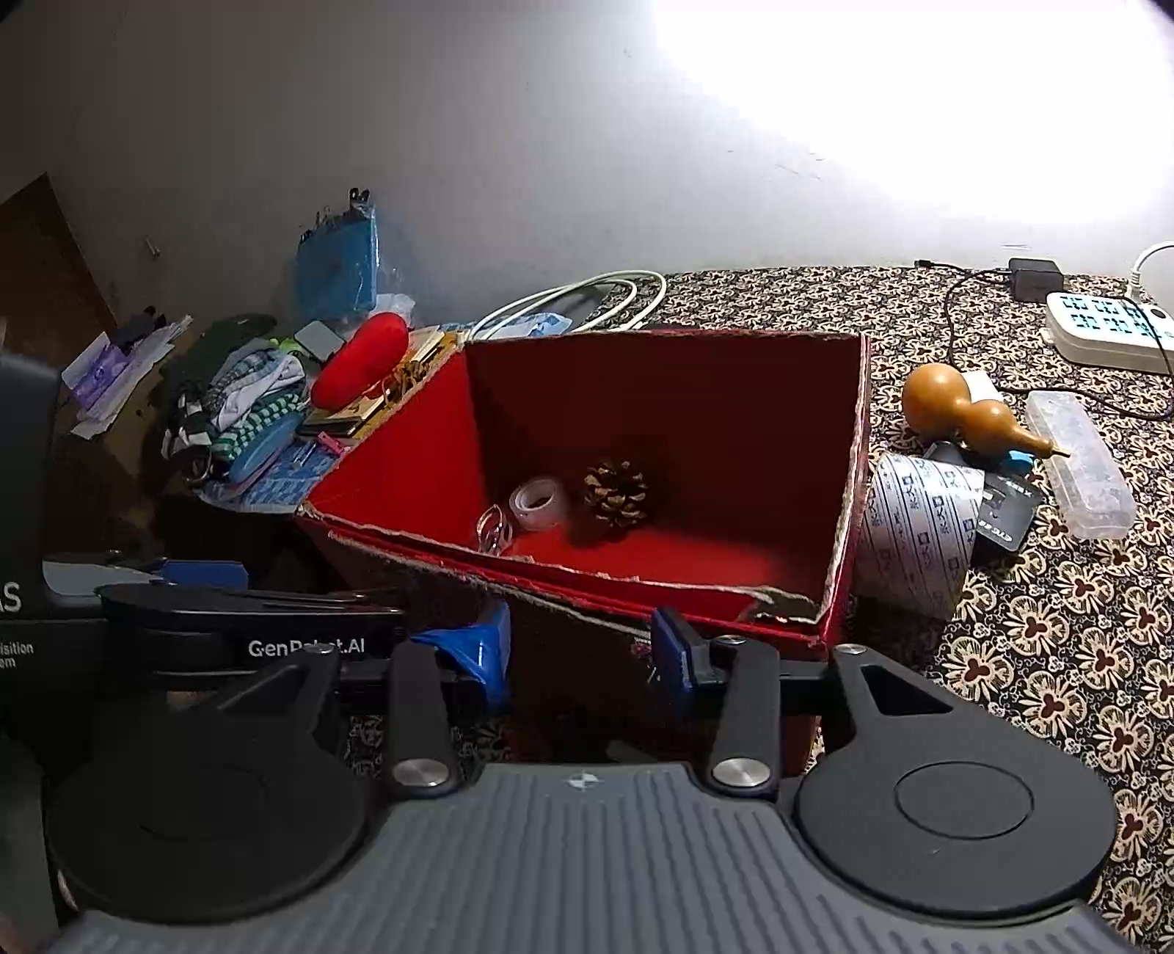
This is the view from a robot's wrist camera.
Q1. How broad is the pine cone at [613, 492]? Use meters.
A1. It's about 0.040m across.

Q2. Between the red plush and the pine cone at [613, 492], which is further from where the shot was taken?
A2. The red plush is more distant.

